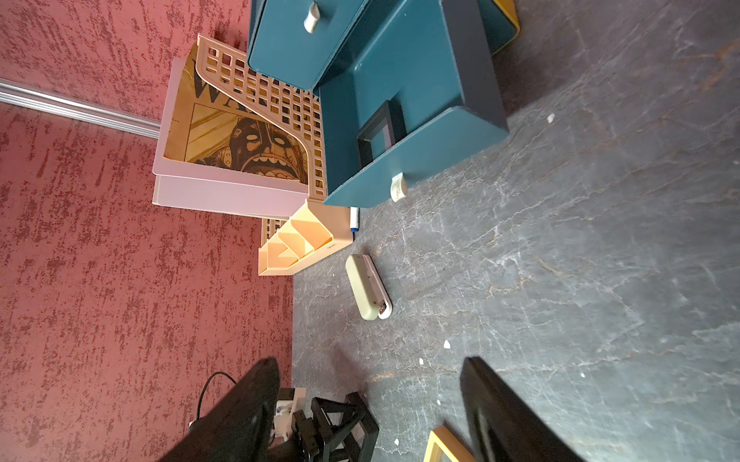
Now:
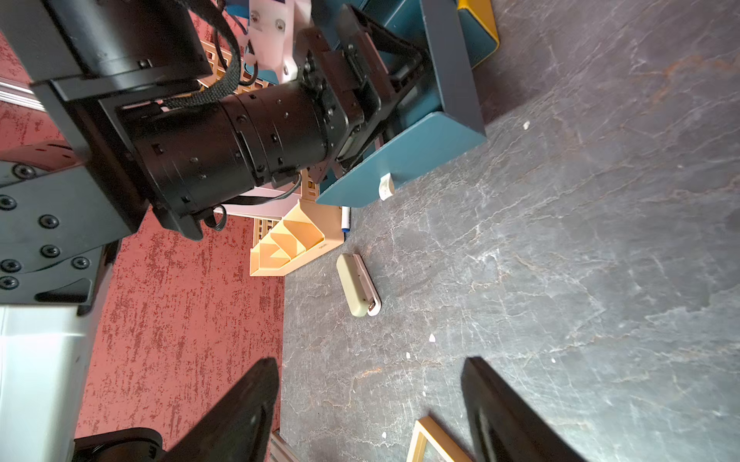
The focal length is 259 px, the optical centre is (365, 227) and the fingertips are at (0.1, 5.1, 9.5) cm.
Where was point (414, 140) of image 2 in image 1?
[429, 137]
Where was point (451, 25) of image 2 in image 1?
[469, 9]
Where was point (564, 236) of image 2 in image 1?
[594, 240]
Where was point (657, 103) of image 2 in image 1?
[707, 90]
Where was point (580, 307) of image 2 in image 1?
[613, 318]
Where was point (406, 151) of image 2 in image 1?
[420, 149]
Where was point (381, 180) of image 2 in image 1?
[393, 181]
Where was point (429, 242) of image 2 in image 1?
[443, 243]
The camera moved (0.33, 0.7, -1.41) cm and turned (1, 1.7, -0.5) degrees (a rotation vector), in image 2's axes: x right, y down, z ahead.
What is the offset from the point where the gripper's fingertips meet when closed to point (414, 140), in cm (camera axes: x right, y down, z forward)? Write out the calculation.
In image 1: (429, 137)
Lens distortion: small
Without the rotation = (429, 137) rotated by (-1, -1.7, 0.5) degrees = (421, 143)
Shift in x = 421 - 414 = 7 px, too small to triangulate
Estimated depth ≈ 20.3 cm
Right of the camera ≈ 3.8 cm
Down from the camera ≈ -6.3 cm
Offset = (right, down, depth) - fingertips = (3.8, -6.3, 20.3) - (0.1, 5.1, 9.5) = (3.7, -11.4, 10.8) cm
Would the fingertips close on that exact spot? no
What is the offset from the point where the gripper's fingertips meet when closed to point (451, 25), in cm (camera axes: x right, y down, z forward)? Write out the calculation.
In image 1: (469, 9)
Lens distortion: small
Without the rotation = (469, 9) rotated by (-1, -1.7, 0.5) degrees = (461, 20)
Shift in x = 461 - 451 = 10 px
Pixels from centre = 461 - 365 = 96 px
Depth = (focal length × move right - pixels from centre × move ahead) / shift = (259 × 0.33 - 96 × (-1.41)) / 10 = (85.47 - (-135.36)) / 10 = 220.83 / 10 = 22.1 cm
Right of the camera ≈ 7.3 cm
Down from the camera ≈ -16.1 cm
Offset = (right, down, depth) - fingertips = (7.3, -16.1, 22.1) - (0.1, 5.1, 9.5) = (7.2, -21.2, 12.6) cm
Would the fingertips close on that exact spot? no
